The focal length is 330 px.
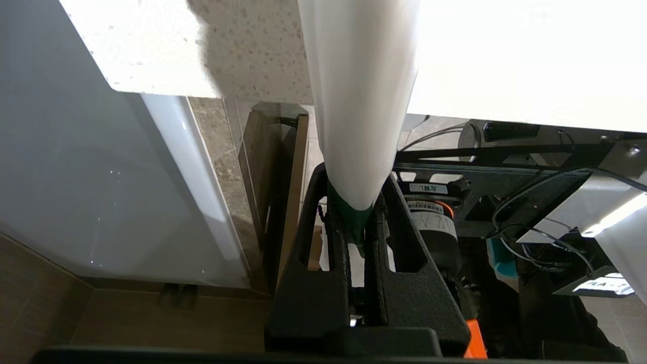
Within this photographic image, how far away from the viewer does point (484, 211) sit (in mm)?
401

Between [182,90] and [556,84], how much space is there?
0.850 ft

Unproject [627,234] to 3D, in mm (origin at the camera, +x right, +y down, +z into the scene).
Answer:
(371, 57, 401)

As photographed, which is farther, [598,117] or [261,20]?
[598,117]

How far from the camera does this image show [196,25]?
0.640ft

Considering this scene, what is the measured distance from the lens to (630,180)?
34.3 centimetres

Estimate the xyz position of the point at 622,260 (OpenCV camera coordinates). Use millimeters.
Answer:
(376, 92, 411)

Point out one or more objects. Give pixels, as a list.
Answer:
- long white packet [359,91]

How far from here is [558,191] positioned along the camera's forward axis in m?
0.36

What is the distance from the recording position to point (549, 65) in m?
0.21

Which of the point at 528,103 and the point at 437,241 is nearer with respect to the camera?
the point at 528,103

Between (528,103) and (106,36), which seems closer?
(106,36)

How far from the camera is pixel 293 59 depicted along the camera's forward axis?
8.37 inches

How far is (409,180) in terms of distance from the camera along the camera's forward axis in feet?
1.16

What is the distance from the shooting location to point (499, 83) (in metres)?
0.22

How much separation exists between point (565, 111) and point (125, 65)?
0.31 meters

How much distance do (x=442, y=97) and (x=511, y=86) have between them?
1.82 inches
